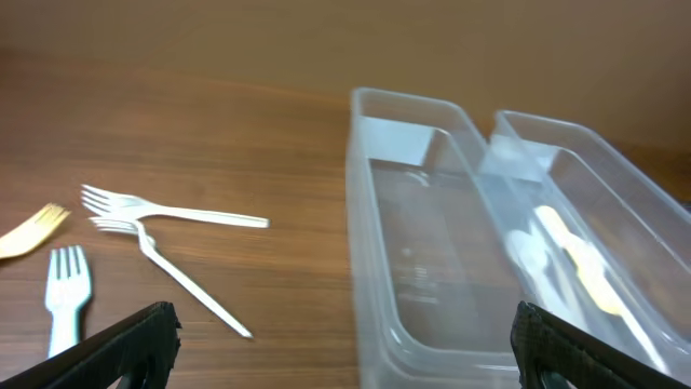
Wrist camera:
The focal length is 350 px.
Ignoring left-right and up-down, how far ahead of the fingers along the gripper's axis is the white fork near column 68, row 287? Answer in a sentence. Along the tool axis, the white fork near column 68, row 287 sits beyond the tool tip by 5 in.
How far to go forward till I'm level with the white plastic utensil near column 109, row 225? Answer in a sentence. Depth-wise, along the approach, the white plastic utensil near column 109, row 225 lies in front of the fingers by 7 in.
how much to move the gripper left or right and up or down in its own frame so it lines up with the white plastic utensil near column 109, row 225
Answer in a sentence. In the end effector's frame, pointing the fingers straight at the white plastic utensil near column 109, row 225 calls for a shift of 8 in to the left and 3 in down.
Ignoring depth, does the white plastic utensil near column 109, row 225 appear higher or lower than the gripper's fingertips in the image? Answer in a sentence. In the image, the white plastic utensil near column 109, row 225 appears higher than the gripper's fingertips.
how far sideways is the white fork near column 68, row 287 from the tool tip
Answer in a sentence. Lining my fingers up with the white fork near column 68, row 287 takes a sideways move of 8 in to the left.
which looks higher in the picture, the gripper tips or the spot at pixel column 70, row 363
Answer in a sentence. The gripper tips are higher in the picture.
